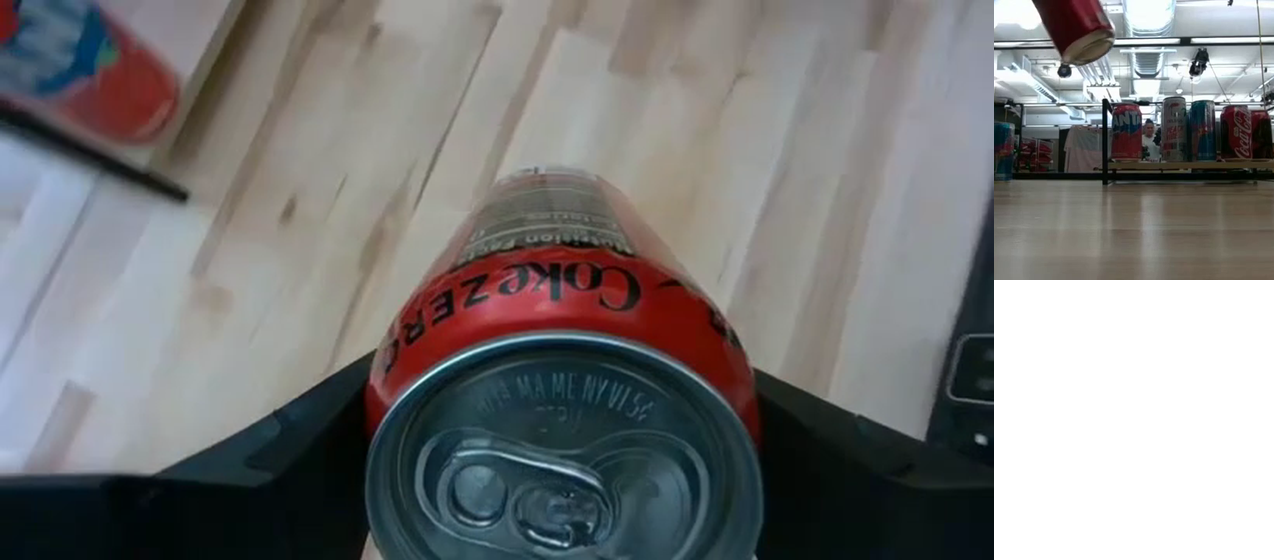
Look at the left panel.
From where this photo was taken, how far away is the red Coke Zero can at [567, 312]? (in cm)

6.8 centimeters

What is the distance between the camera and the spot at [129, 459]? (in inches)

12.9 inches

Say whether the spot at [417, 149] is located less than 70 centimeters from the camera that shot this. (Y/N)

Y

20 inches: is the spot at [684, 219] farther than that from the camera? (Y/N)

N

